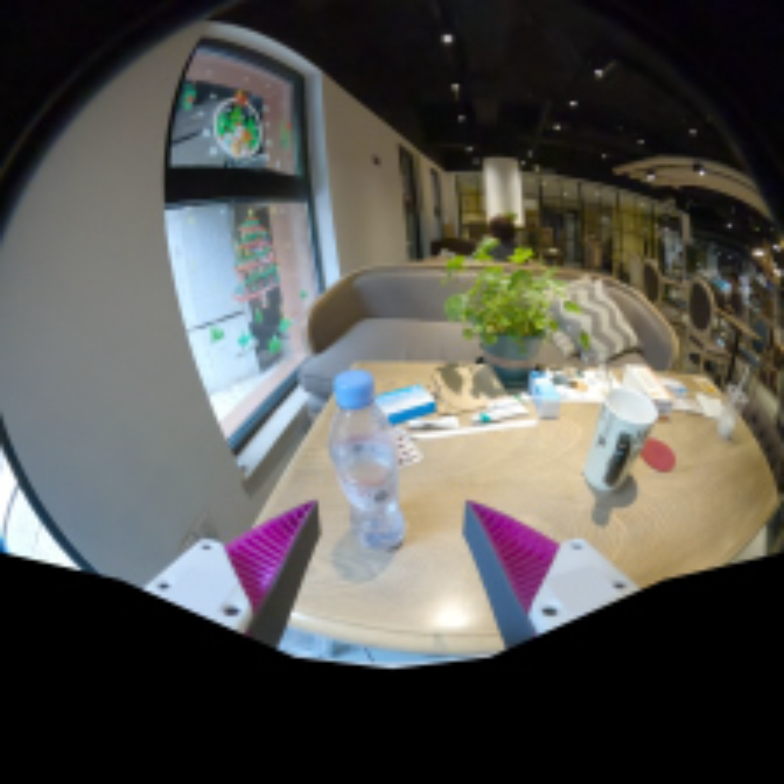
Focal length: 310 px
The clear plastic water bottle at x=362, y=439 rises 21.8 centimeters from the tabletop.
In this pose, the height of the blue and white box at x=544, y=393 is 3.9 centimeters.
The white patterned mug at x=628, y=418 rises 12.8 centimeters from the tabletop.
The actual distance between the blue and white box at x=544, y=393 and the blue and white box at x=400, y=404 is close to 27.1 centimeters.
